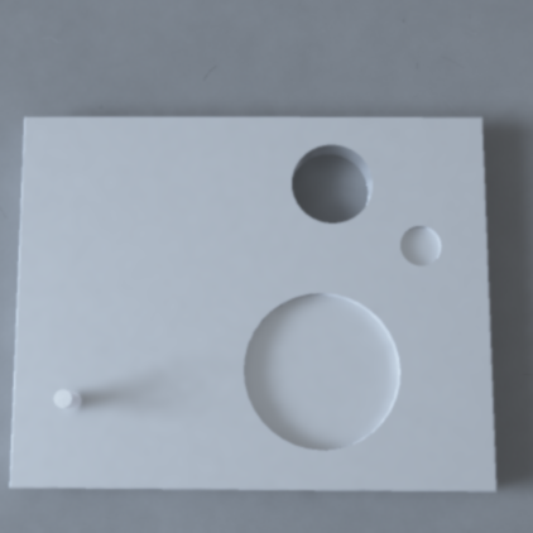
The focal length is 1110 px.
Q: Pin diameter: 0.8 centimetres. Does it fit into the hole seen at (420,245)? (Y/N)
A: Y
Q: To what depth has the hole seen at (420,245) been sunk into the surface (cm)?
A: around 0.3 centimetres
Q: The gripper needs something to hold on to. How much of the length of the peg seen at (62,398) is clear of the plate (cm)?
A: around 2.0 centimetres
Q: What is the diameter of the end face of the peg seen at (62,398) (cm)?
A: around 0.5 centimetres
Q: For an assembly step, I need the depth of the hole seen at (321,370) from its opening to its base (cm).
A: around 0.5 centimetres
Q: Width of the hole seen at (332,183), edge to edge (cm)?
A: around 2.5 centimetres
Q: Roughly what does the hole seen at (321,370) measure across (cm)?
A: around 4.7 centimetres
